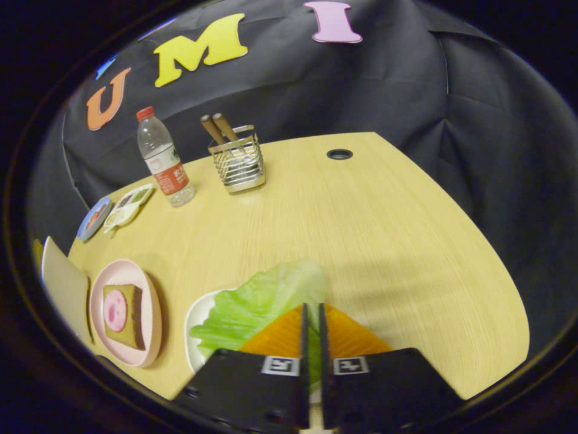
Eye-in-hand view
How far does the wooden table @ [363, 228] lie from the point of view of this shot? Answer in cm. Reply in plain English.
The wooden table @ [363, 228] lies at roughly 22.9 centimeters from the camera.
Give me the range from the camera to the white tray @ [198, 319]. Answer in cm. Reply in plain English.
The camera's distance to the white tray @ [198, 319] comes out to 16.2 centimeters.
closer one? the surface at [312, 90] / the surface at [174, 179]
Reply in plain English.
Between the surface at [174, 179] and the surface at [312, 90], the nearer to the camera turns out to be the surface at [174, 179].
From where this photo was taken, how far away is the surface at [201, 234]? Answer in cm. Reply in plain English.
The surface at [201, 234] appears at a camera distance of 27.8 centimeters.
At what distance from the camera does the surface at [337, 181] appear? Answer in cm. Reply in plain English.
Seen from the camera, the surface at [337, 181] lies at a depth of 32.1 centimeters.
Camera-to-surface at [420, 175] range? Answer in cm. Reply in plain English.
Seen from the camera, the surface at [420, 175] lies at a depth of 29.6 centimeters.
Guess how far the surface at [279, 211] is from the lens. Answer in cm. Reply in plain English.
From the look of it, the surface at [279, 211] is 28.6 centimeters from the camera.
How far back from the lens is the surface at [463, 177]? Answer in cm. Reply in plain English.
The depth of the surface at [463, 177] is 47.3 centimeters.
